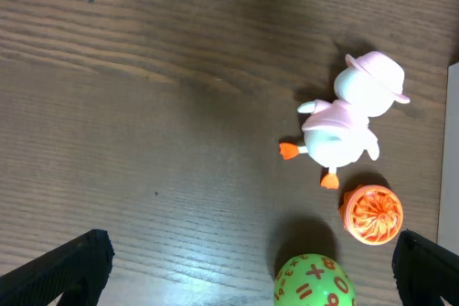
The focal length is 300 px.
How wide should I open the fingers to get around the small orange wheel? 53mm
Give me the range from the camera to the duck. 234mm
How far is the small orange wheel from me, looking through this camera? 257mm
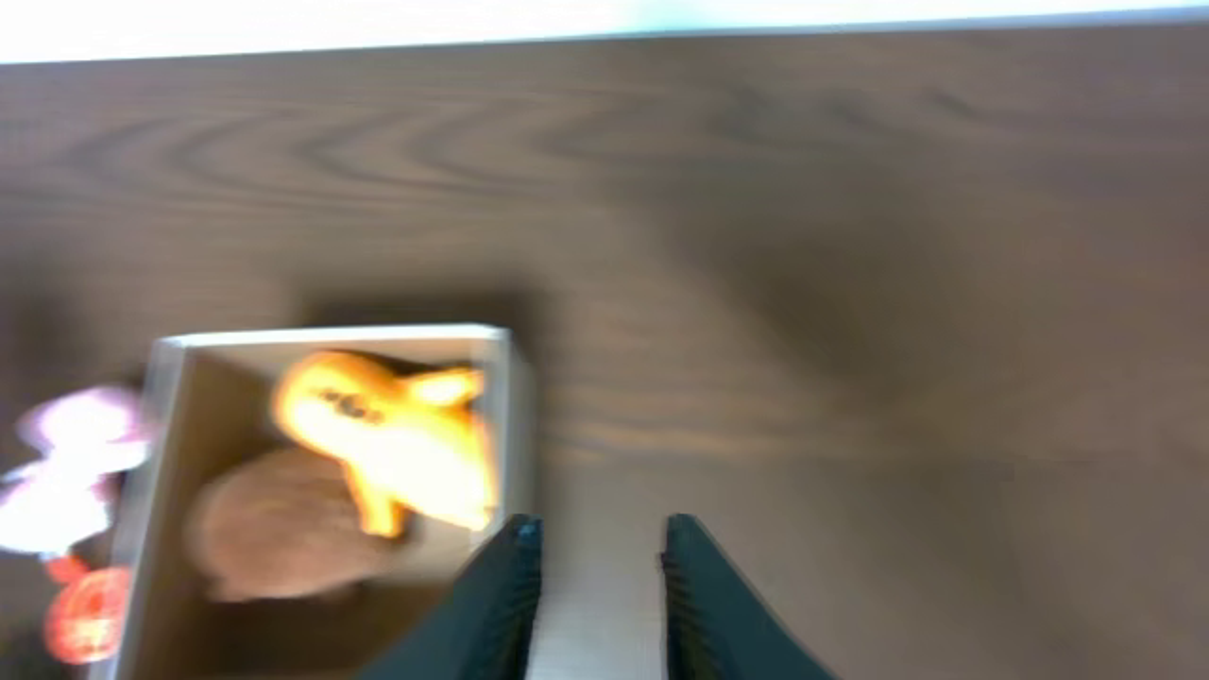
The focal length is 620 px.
How wide should I open the fingers to get around the brown toy at x=278, y=544? 95mm
Give me the range from the camera to the brown toy at x=278, y=544. 325mm
How far is the yellow-orange toy at x=391, y=424 from me, looking through this camera? 346mm
